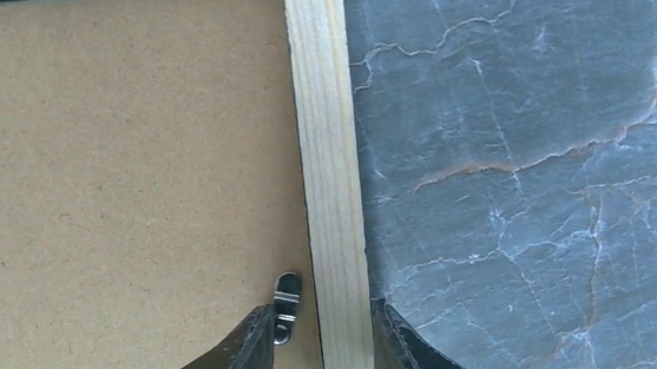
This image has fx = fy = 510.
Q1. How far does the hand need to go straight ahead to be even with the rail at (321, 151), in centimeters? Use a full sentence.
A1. In the pointing direction, the distance still to close between the jaws and the rail at (321, 151) is 3.7 cm.

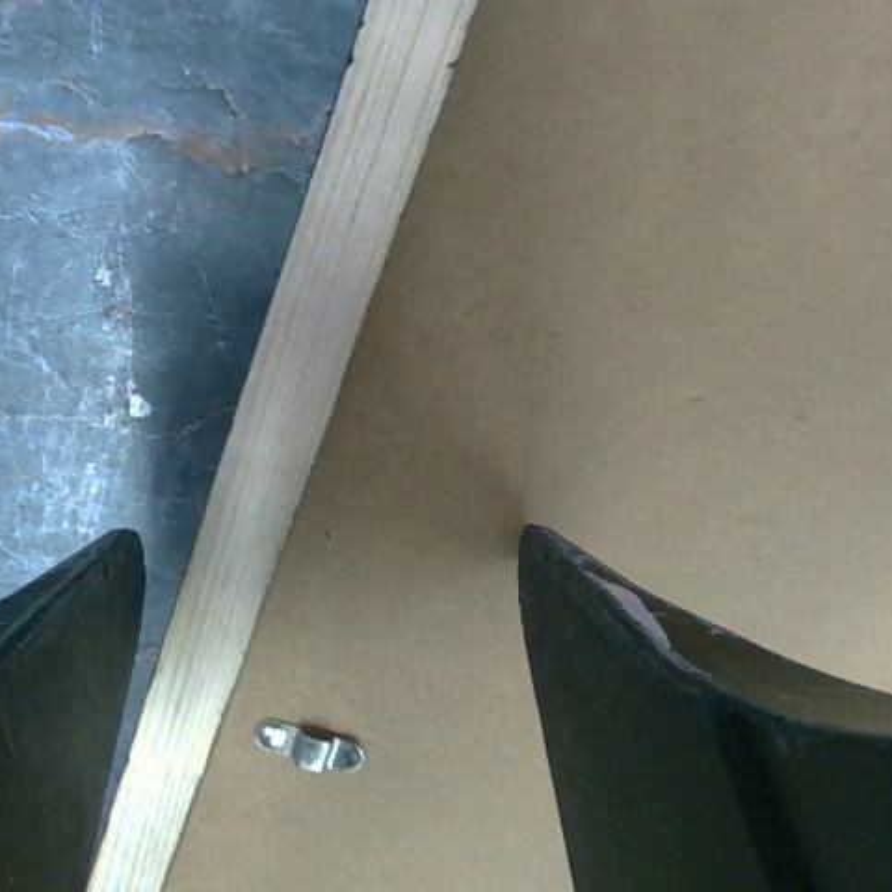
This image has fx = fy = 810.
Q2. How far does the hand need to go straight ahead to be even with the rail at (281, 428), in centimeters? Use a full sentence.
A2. In the pointing direction, the distance still to close between the jaws and the rail at (281, 428) is 1.9 cm.

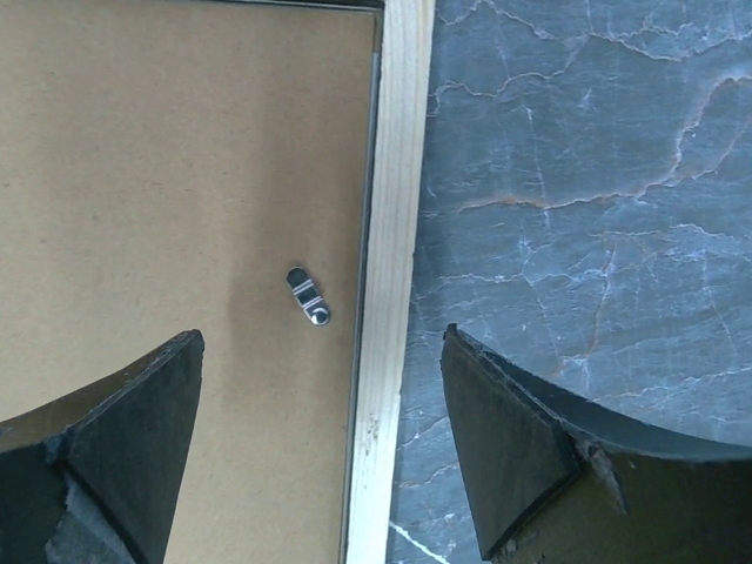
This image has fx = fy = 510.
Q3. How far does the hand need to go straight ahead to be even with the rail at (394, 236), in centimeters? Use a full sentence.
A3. In the pointing direction, the distance still to close between the jaws and the rail at (394, 236) is 4.3 cm.

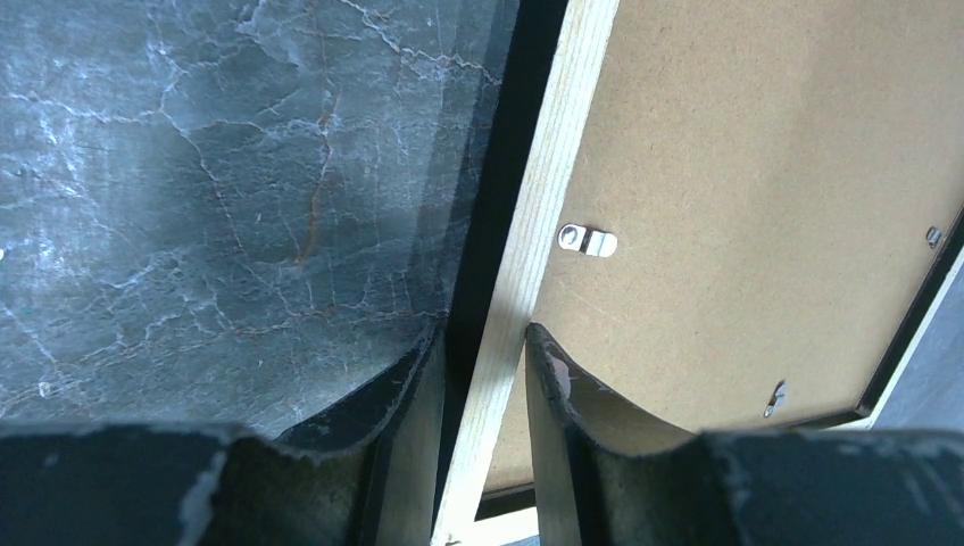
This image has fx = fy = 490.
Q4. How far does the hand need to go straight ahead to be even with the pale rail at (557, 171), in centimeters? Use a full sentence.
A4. In the pointing direction, the distance still to close between the jaws and the pale rail at (557, 171) is 2.3 cm.

